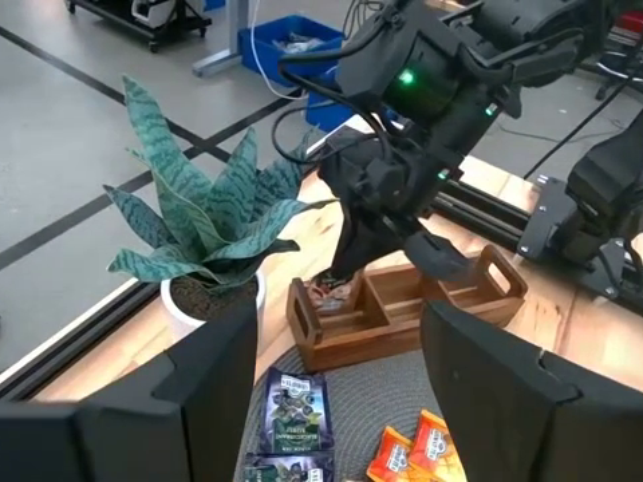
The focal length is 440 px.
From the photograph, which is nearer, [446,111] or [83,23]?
[446,111]

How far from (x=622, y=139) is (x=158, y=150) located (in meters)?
0.475

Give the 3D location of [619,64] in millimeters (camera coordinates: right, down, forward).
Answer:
(2114, -1251, 3158)

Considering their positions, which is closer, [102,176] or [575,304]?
[575,304]

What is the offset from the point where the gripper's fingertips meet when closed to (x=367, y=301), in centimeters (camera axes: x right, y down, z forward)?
(4.3, 4.4, 34.9)

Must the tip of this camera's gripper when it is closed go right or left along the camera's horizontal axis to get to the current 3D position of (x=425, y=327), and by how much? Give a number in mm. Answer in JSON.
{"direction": "right", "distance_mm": 20}

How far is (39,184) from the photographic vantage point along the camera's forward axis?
1.699 meters

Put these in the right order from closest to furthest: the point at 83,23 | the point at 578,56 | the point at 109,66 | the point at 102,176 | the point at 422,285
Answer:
the point at 578,56, the point at 422,285, the point at 102,176, the point at 109,66, the point at 83,23

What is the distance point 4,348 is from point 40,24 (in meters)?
2.451

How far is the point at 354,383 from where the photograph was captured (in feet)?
1.392

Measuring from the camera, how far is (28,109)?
205.1cm

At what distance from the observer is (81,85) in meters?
2.270

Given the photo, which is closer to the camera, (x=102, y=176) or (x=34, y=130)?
(x=102, y=176)

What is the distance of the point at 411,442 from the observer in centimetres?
38.6

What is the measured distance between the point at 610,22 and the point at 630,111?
3465 millimetres

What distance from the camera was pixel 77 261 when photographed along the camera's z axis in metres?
1.462

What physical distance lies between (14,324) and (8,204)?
583 millimetres

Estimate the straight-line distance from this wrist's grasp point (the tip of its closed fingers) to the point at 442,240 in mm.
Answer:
243

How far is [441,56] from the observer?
0.971 ft

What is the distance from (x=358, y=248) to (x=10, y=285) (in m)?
1.422

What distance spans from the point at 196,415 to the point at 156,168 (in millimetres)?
285

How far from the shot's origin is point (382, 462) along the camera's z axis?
0.359 metres

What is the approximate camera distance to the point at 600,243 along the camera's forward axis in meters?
0.534

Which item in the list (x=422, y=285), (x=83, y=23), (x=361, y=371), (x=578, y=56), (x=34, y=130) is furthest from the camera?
(x=83, y=23)

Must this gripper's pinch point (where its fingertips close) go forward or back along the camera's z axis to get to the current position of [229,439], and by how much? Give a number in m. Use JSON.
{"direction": "back", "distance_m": 0.029}

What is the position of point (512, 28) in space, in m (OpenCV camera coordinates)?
(0.133, -0.148, 0.307)

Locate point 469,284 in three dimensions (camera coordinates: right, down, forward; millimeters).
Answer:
(171, 51, 511)
